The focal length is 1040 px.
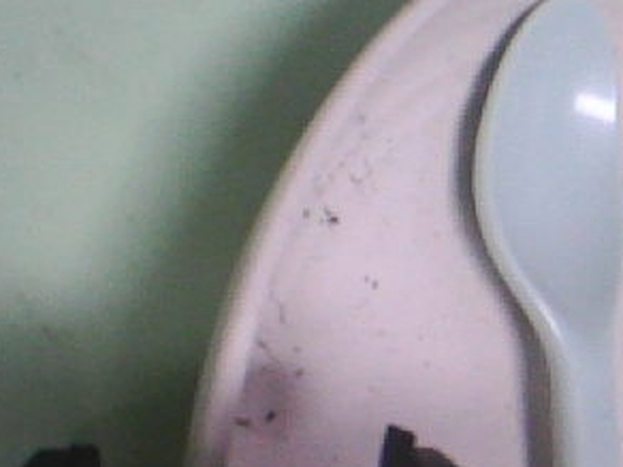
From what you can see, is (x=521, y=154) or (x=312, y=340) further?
(x=521, y=154)

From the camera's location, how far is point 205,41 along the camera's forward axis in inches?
5.84

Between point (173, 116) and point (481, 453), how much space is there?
70 mm

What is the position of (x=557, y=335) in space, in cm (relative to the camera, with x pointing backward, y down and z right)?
(-16.8, 1.6, 3.9)

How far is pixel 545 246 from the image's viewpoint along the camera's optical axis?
0.168m

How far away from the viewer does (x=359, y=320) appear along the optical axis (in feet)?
0.495

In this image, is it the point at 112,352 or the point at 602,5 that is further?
the point at 602,5

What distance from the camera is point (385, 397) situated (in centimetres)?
15.2

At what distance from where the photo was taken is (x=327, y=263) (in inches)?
5.83

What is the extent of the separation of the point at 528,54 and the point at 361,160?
0.113ft

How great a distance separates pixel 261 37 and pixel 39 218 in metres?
0.045

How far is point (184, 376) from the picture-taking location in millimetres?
139

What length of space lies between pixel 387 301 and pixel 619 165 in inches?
2.06

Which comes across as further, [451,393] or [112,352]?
[451,393]

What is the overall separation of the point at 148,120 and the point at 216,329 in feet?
0.098

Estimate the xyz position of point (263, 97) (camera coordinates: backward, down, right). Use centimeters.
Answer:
(-15.3, -2.0, -0.7)

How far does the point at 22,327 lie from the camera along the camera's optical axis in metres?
0.126

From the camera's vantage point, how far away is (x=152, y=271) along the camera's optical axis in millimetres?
138

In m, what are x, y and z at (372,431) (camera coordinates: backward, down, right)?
(-0.150, 0.028, 0.009)

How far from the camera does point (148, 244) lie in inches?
5.45
